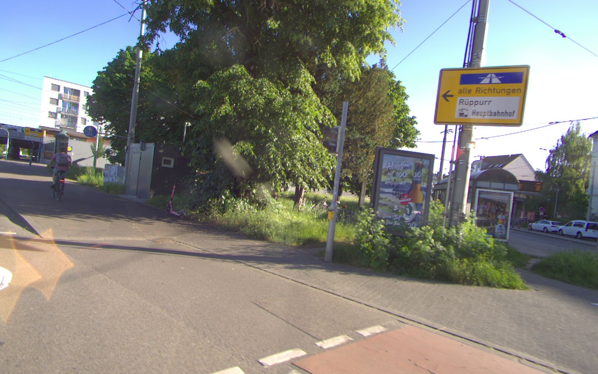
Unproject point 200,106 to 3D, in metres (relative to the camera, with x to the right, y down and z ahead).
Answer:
(-2.95, -2.53, 9.05)

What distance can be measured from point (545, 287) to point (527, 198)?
5411 centimetres

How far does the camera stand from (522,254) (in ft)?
33.7

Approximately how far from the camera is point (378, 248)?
668 cm

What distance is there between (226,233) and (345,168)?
24.6 feet

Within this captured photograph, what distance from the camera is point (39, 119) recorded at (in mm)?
63518

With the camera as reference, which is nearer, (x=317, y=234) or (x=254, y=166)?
(x=317, y=234)

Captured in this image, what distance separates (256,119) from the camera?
925cm

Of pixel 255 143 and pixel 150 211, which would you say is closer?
pixel 255 143

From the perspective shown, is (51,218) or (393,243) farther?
(51,218)

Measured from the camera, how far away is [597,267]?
24.5 feet

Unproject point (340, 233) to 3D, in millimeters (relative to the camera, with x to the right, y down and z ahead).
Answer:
(1324, 1185, 10023)

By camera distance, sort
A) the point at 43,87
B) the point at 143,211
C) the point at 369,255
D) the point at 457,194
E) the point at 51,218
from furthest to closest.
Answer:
the point at 43,87 → the point at 143,211 → the point at 51,218 → the point at 457,194 → the point at 369,255

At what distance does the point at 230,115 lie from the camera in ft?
30.6

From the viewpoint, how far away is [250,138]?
10171 mm

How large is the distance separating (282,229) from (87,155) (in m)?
74.8

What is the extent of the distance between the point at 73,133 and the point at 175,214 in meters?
74.0

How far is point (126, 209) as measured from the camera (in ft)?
36.1

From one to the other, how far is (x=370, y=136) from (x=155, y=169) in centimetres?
1035

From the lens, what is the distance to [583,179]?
43.7m

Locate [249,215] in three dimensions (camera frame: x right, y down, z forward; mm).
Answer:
(-1577, 604, 9440)

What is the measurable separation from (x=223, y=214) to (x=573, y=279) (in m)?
9.62

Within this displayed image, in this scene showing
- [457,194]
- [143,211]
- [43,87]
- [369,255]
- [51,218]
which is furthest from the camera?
[43,87]
